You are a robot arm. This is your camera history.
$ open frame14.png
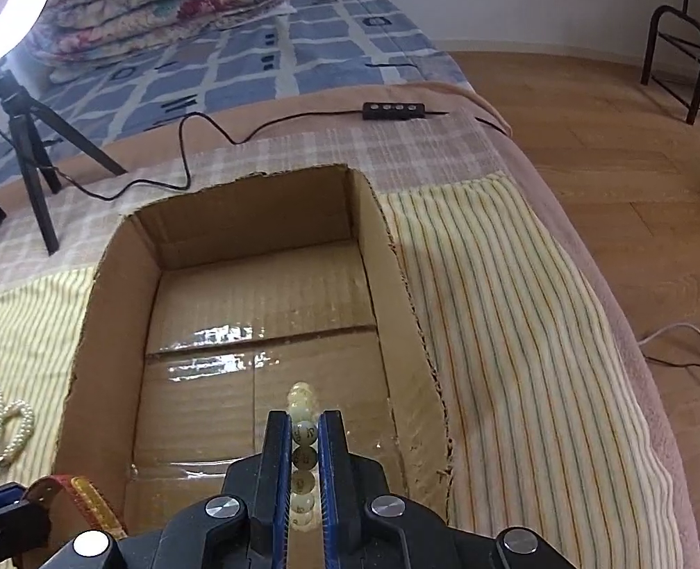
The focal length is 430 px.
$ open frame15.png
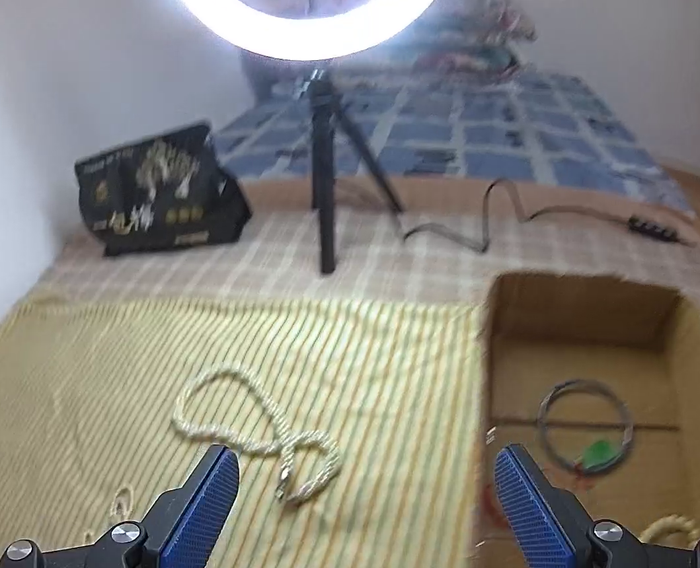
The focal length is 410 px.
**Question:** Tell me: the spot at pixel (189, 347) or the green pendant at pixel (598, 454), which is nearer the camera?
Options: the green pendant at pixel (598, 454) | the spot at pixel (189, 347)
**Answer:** the green pendant at pixel (598, 454)

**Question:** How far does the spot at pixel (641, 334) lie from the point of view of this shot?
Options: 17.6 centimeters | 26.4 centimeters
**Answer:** 26.4 centimeters

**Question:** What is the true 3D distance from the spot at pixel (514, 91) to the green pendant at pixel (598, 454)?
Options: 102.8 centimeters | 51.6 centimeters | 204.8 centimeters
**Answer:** 102.8 centimeters

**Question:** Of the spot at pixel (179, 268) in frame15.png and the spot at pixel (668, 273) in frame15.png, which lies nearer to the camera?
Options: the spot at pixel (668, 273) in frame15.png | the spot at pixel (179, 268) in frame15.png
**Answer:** the spot at pixel (668, 273) in frame15.png

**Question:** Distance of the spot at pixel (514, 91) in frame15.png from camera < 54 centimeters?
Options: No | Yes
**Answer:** No

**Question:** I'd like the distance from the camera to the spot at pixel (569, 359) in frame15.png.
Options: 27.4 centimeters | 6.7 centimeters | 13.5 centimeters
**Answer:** 27.4 centimeters

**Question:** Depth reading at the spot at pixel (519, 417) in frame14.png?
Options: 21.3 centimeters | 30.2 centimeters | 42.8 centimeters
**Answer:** 21.3 centimeters

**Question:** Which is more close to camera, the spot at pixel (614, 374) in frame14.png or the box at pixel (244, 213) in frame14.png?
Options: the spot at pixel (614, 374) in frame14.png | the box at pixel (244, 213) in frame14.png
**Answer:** the spot at pixel (614, 374) in frame14.png

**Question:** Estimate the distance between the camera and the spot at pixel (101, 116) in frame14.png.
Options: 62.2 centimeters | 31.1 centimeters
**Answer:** 62.2 centimeters

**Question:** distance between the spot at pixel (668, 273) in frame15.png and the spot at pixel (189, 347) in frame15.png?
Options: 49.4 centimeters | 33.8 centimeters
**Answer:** 49.4 centimeters

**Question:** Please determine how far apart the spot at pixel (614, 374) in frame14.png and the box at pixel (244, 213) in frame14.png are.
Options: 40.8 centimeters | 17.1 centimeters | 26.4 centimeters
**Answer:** 26.4 centimeters

